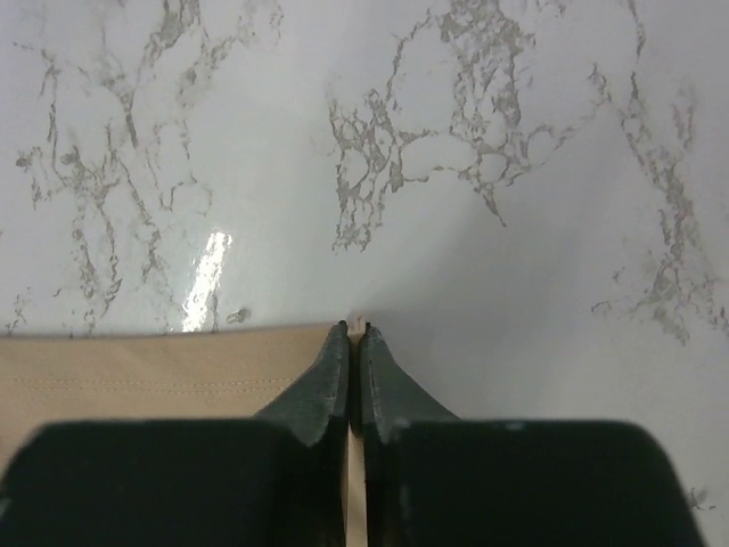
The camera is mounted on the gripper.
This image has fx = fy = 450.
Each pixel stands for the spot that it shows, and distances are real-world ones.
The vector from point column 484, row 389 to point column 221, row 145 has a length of 5 inches.
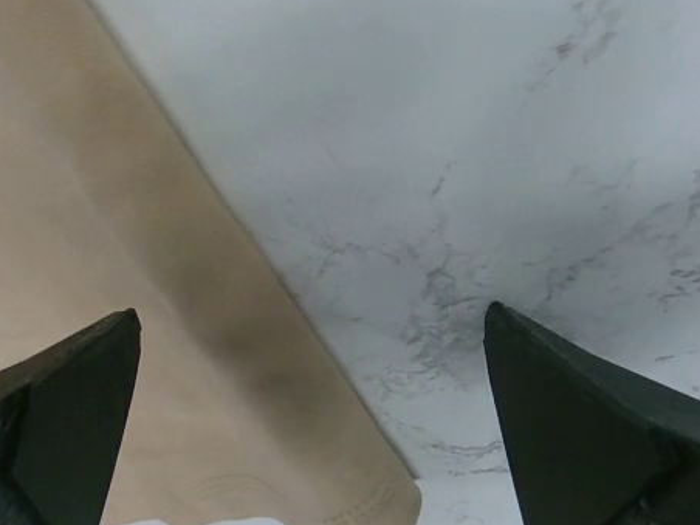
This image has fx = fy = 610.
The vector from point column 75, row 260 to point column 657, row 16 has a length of 6 inches.
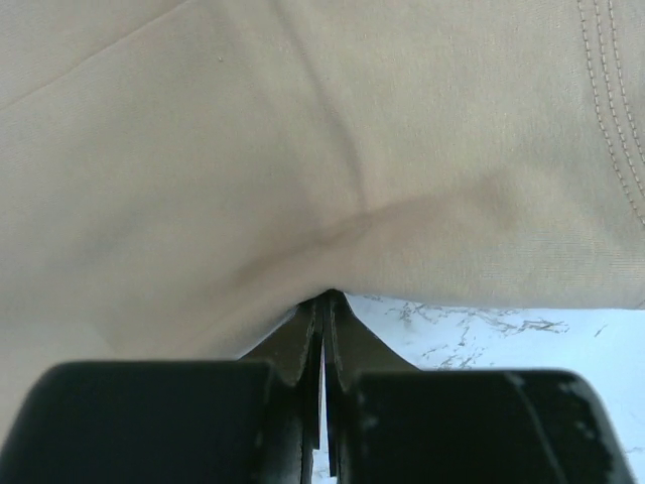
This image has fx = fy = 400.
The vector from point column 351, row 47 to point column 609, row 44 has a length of 3 inches.
